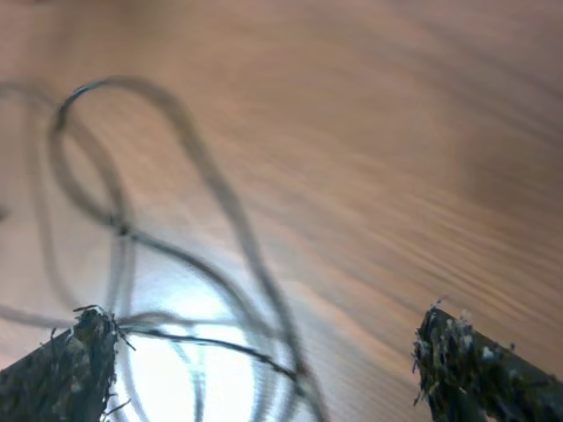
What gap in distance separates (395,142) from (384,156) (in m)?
0.013

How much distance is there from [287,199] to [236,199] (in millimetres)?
43

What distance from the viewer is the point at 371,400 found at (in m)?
0.274

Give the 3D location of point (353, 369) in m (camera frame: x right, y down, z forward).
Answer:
(0.052, 0.115, 0.278)

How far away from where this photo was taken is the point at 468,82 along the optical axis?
278 mm

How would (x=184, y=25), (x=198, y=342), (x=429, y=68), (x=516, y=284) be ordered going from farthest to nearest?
(x=184, y=25) → (x=198, y=342) → (x=429, y=68) → (x=516, y=284)

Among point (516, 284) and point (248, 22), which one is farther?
point (248, 22)

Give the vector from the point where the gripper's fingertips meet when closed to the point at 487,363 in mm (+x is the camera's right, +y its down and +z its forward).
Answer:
(43, -7, -24)

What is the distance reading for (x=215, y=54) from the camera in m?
0.323

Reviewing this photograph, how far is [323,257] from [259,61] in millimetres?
168

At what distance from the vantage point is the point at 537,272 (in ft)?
0.849

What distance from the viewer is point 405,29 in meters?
0.291

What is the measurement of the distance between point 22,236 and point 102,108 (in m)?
0.148

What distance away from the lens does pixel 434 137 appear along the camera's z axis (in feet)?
0.918

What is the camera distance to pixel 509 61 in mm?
273

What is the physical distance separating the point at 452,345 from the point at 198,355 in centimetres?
26.3

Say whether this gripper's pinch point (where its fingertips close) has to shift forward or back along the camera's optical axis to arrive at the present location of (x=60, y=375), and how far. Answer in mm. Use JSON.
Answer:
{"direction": "back", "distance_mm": 24}

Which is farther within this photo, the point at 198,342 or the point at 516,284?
the point at 198,342

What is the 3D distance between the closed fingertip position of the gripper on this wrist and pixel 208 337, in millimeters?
226

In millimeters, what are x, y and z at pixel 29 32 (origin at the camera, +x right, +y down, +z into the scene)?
(-259, -185, 372)

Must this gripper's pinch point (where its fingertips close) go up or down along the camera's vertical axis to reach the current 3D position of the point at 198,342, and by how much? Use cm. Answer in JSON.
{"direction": "down", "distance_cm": 7.3}

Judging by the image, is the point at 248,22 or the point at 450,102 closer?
the point at 450,102

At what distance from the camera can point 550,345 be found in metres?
0.254

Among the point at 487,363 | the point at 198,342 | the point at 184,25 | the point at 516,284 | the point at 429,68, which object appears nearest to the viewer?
the point at 487,363

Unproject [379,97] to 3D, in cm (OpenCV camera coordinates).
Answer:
(7.3, -8.5, 29.0)

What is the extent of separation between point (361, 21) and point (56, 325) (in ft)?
1.218

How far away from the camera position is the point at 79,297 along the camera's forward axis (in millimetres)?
334
